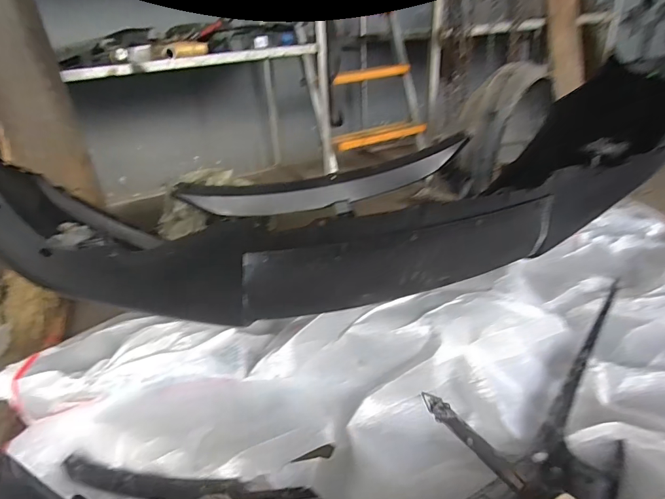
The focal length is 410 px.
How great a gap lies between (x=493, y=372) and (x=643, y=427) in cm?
32.8

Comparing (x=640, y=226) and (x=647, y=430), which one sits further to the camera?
(x=640, y=226)

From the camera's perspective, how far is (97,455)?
0.909 m

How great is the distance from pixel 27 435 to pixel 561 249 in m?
1.685

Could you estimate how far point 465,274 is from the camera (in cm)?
111.3

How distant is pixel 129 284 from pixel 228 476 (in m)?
0.469

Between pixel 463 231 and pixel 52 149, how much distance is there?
1.248m

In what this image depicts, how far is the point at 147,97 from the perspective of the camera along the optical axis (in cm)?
231.8

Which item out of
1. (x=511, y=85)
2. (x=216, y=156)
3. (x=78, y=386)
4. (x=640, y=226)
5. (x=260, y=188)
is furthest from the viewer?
(x=216, y=156)

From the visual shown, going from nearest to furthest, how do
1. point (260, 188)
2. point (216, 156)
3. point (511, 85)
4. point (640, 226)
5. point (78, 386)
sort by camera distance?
point (78, 386) < point (260, 188) < point (640, 226) < point (511, 85) < point (216, 156)

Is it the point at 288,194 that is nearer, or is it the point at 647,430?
the point at 647,430

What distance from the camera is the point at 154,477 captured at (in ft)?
2.925

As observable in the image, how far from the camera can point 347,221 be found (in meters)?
0.887

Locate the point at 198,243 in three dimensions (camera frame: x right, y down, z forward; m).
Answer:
(-0.278, -0.011, 0.825)

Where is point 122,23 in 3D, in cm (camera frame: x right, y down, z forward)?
(-105.6, -113.7, 198.1)

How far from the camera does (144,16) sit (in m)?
2.031

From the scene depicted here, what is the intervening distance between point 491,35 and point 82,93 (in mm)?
2231

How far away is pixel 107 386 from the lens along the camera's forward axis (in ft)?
3.221

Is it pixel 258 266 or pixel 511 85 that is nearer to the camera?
pixel 258 266

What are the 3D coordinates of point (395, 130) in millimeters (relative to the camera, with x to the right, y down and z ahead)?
(337, -646, 2240)

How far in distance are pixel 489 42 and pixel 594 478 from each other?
2.214 meters

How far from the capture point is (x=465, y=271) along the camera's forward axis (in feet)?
3.633

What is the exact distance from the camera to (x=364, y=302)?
40.45 inches
